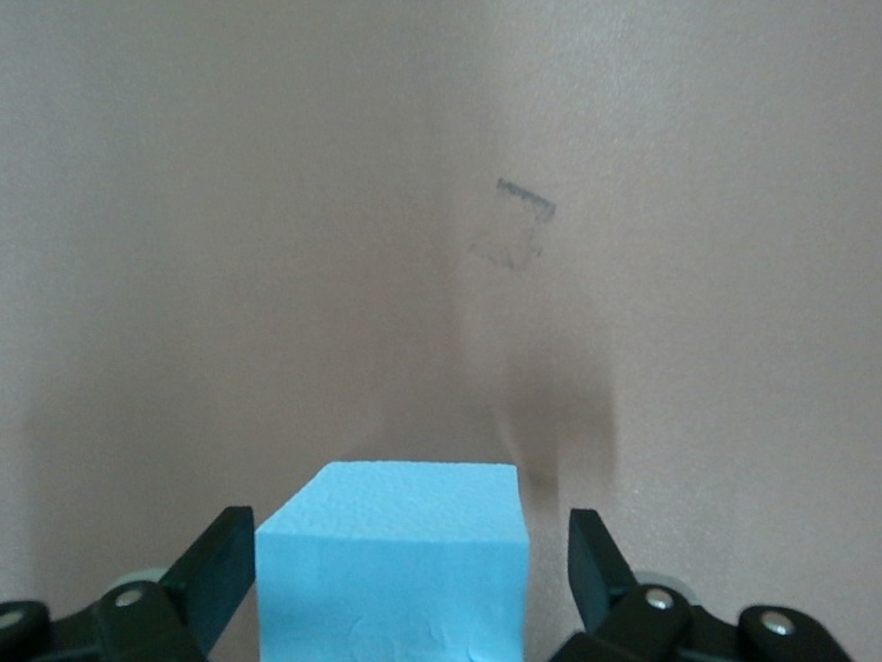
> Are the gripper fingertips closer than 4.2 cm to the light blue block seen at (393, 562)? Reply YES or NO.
NO
